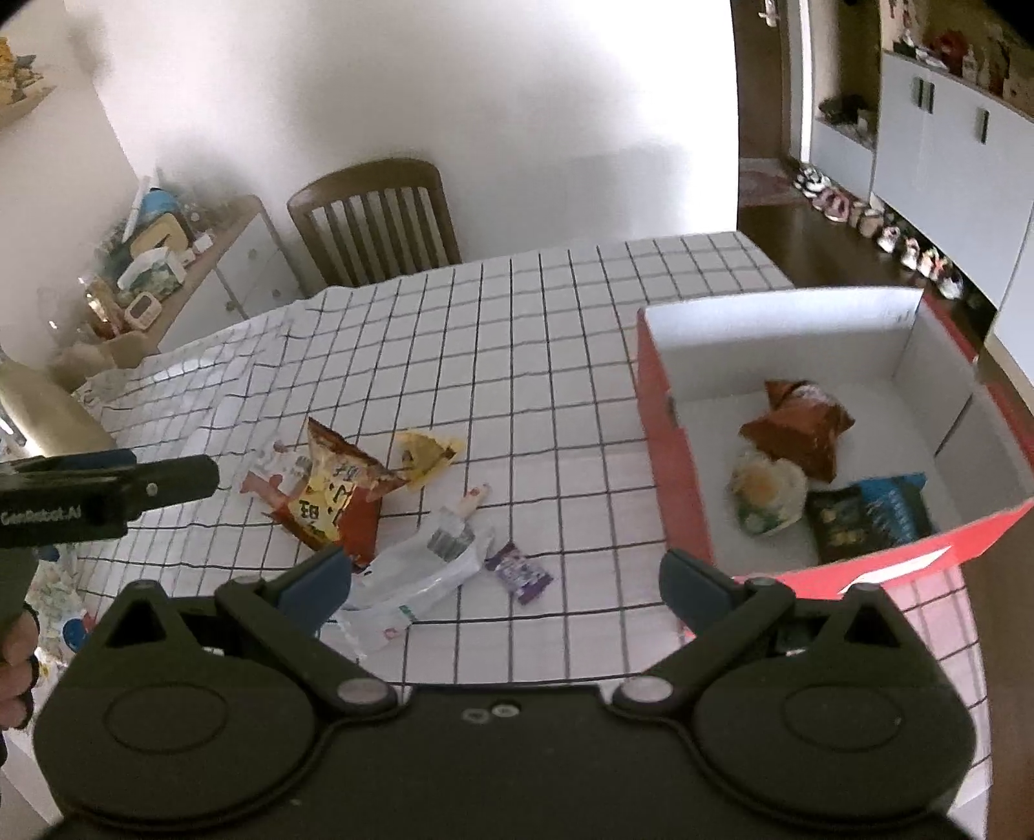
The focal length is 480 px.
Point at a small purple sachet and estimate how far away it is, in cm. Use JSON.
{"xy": [521, 572], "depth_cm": 32.9}
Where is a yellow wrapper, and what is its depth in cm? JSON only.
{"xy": [427, 456], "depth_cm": 39.7}
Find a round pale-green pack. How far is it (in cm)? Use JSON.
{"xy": [770, 492], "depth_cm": 29.6}
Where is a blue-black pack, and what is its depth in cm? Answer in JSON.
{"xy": [876, 514], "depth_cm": 27.2}
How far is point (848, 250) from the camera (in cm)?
168.6
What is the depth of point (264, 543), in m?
0.397
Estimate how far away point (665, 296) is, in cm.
49.7
